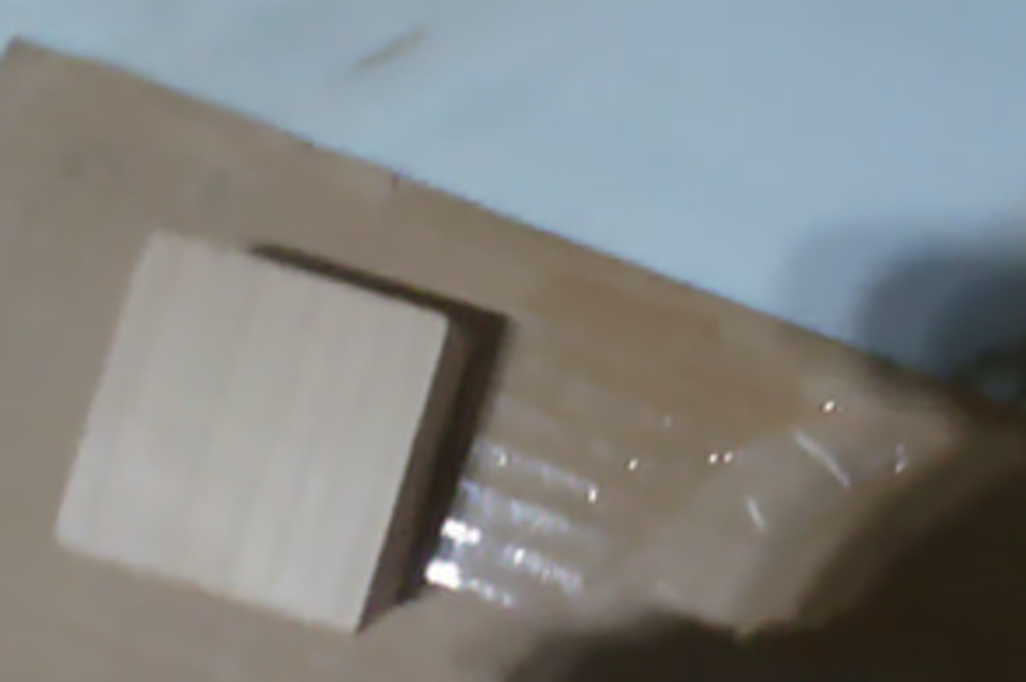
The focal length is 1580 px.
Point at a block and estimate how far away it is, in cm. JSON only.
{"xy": [243, 477], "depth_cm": 23.7}
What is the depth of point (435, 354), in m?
0.238
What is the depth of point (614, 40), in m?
0.294
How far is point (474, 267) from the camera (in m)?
0.290
